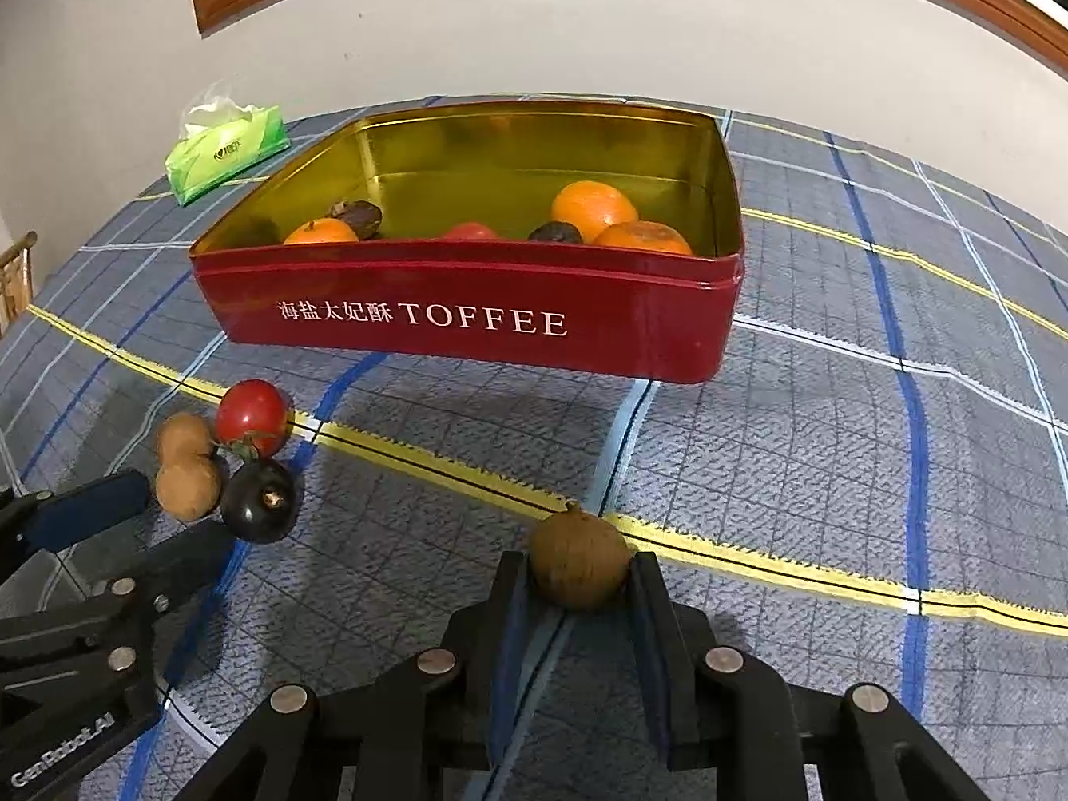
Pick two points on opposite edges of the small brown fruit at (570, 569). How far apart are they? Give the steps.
Real size ≈ 2.3 cm
Edge pixels: (553, 602), (599, 516)
Apparent size = √((599 - 553)² + (602 - 516)²) = 98 px
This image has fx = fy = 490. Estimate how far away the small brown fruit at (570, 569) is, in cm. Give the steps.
Distance from the camera = focal length · real size / apparent size = 490 · 2.3 / 98 = 11.5 cm
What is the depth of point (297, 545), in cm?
13.3
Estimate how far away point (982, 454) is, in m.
0.150
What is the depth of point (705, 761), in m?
0.064
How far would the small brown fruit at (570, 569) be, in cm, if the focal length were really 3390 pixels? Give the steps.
Distance from the camera = focal length · real size / apparent size = 3390 · 2.3 / 98 = 79.6 cm
